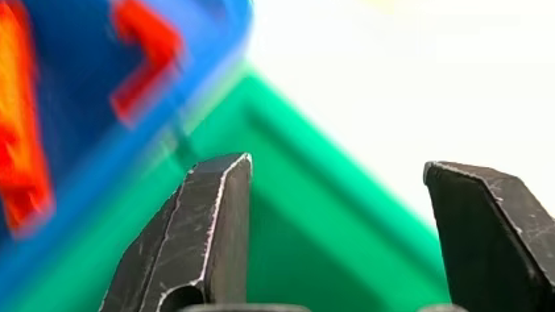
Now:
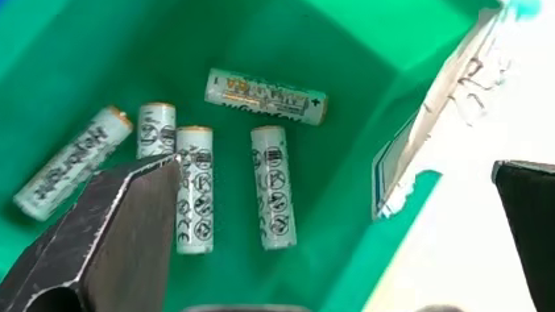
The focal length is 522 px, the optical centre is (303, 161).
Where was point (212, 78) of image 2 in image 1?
out of view
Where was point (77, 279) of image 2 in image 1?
on the gripper
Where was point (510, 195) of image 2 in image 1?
on the gripper
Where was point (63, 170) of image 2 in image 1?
out of view
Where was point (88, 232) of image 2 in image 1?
on the gripper
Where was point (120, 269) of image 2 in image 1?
on the gripper
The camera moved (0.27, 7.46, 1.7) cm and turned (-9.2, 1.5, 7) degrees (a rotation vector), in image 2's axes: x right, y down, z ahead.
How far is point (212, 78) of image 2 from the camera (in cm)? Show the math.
In image 1: out of view, so can't triangulate
Depth ≈ 21.0 cm
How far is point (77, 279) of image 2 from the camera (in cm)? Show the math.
In image 1: it moves with the camera, so can't triangulate
Depth ≈ 5.7 cm
